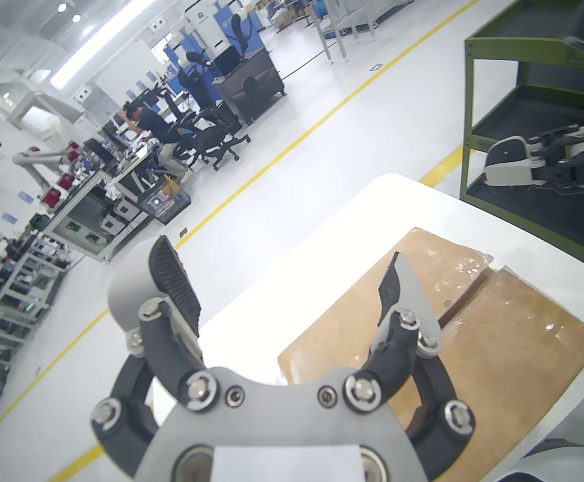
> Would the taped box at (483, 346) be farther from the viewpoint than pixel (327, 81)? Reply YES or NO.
NO
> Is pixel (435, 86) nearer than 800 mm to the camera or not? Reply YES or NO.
NO
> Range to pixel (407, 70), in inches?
Approximately 78.8 in
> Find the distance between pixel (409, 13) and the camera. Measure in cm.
Approximately 275.3 cm
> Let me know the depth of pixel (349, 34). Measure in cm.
Approximately 329.9 cm
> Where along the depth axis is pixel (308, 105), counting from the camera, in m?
Approximately 2.595 m
